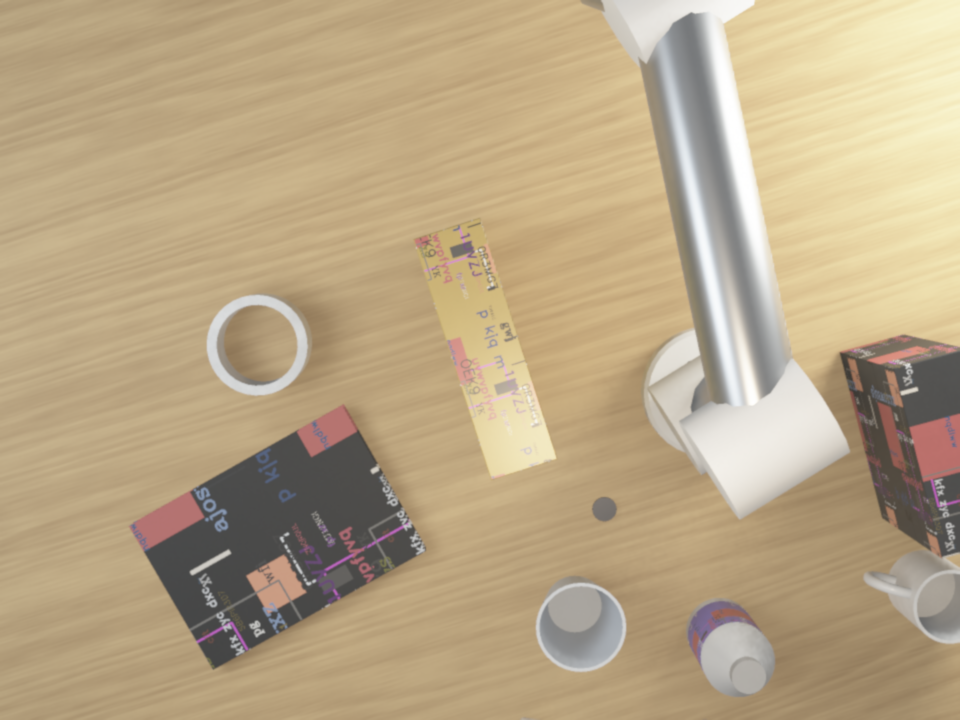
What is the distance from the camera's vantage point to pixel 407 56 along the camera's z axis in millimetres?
1616

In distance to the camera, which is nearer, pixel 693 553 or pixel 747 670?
pixel 747 670

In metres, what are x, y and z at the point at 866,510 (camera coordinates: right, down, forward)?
(0.376, 0.146, 1.651)

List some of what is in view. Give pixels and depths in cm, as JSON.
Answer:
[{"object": "bottle", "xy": [730, 647], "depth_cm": 151.5}]

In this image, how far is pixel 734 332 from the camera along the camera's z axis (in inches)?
51.92

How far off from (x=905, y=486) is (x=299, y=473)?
0.563m

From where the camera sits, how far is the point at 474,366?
4.408ft

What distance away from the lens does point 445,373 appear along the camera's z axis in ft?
5.375

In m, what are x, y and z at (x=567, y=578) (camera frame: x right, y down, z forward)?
(0.084, 0.210, 1.632)

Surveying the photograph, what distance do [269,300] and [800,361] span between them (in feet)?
1.680

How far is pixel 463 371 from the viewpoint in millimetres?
1344

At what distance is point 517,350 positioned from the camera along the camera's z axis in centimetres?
134.3

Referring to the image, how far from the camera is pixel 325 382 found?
1638 mm

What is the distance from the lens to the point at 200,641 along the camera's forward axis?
1.635 meters

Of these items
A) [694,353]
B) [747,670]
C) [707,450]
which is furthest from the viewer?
[694,353]

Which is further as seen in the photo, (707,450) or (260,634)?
(260,634)

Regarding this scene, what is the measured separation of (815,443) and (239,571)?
60.2cm

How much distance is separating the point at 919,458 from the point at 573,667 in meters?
0.372
